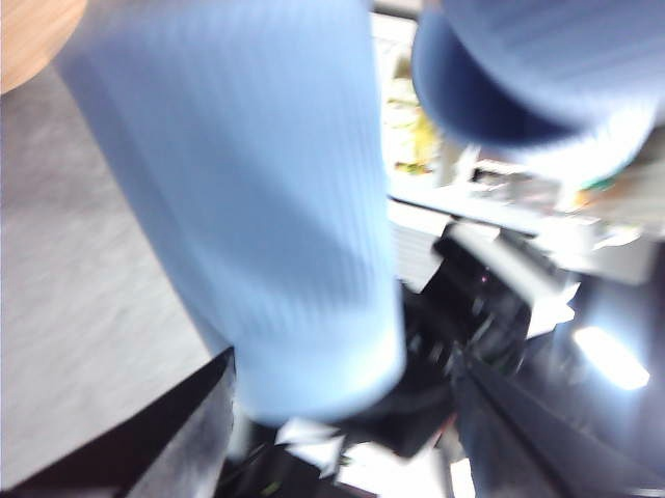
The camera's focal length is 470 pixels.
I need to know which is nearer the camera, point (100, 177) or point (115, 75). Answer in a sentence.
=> The closer one is point (115, 75).
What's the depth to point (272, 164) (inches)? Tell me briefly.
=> Around 4.2 inches.
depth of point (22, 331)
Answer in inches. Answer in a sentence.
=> Point (22, 331) sits about 9.4 inches away.
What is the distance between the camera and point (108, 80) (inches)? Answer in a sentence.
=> The camera is 3.8 inches from point (108, 80).
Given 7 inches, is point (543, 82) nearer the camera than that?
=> yep
